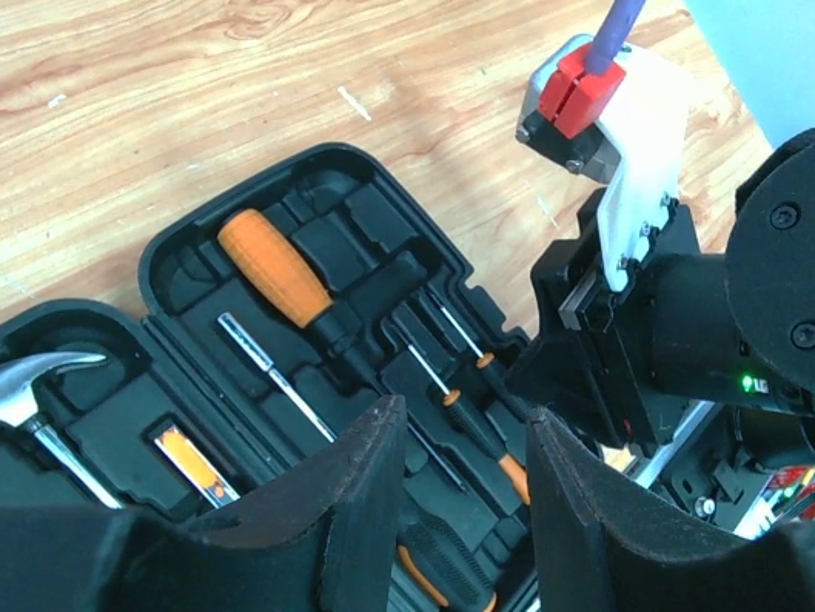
Input: Moving a pointer rightward across the image, is the steel-headed hammer at column 28, row 387 reached after the orange-handled screwdriver at column 279, row 285?
Output: no
Input: If the robot kept only the left half of the image, would the orange-handled screwdriver at column 279, row 285 still be visible?
Output: yes
Input: Reading the photo row by row from the top, which of the orange-handled screwdriver at column 279, row 285 or the steel-headed hammer at column 28, row 387 would you reach first?
Output: the orange-handled screwdriver
Input: If grasping right here misses the steel-headed hammer at column 28, row 387, should the retry be further to the left or right in the camera view?
Output: left
